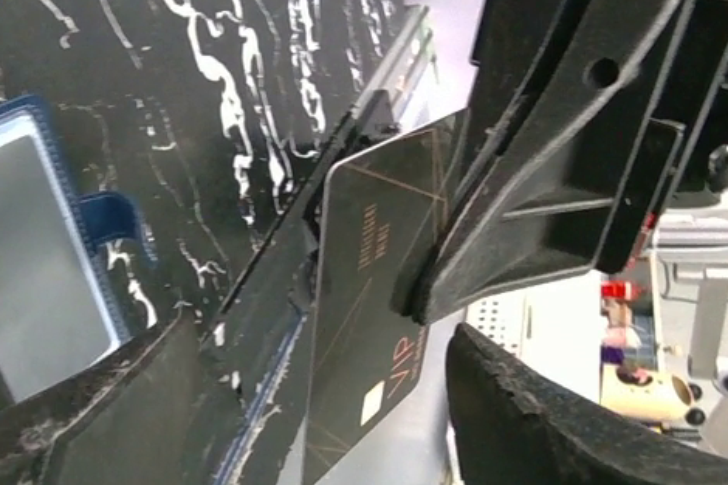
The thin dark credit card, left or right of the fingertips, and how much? Something like 15 mm to the right.
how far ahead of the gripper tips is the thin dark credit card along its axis 20 mm in the pointing direction.
